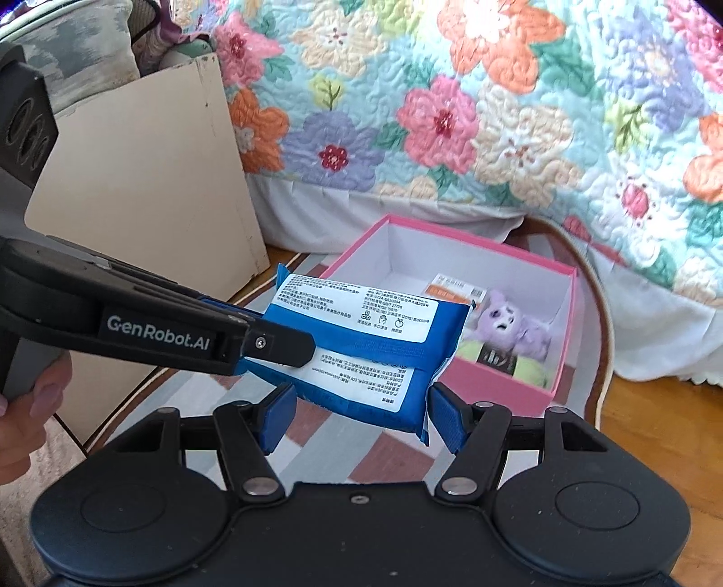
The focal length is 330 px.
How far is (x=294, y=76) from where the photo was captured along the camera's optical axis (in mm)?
411

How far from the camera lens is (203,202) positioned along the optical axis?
1.425ft

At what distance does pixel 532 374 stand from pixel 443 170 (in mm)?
328

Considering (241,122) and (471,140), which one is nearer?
(471,140)

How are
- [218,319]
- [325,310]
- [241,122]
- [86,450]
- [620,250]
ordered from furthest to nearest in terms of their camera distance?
1. [241,122]
2. [86,450]
3. [620,250]
4. [325,310]
5. [218,319]

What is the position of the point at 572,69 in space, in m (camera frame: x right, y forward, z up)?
(0.231, 0.236, 0.264)

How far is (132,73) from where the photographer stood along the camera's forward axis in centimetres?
27.8

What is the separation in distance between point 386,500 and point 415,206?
20.36 inches

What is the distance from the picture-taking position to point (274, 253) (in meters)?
0.632

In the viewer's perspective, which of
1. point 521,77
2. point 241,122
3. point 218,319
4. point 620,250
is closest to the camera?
point 218,319

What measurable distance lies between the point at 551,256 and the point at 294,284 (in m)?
0.420

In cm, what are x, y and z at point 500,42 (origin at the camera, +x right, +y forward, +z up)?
(15.7, 25.9, 30.1)

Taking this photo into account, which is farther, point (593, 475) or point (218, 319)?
point (218, 319)

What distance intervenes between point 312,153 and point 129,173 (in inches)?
11.30

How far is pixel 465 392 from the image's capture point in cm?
32.3

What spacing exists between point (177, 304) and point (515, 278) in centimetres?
43.9

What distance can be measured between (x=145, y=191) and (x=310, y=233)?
0.303m

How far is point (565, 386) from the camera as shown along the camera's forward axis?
0.377 m

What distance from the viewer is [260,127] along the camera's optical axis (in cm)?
47.1

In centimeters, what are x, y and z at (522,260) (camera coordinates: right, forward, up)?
(21.6, 40.6, 6.9)

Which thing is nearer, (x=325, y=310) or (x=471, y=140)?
(x=325, y=310)

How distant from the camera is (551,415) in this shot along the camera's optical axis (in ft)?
0.266

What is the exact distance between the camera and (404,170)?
1.658ft
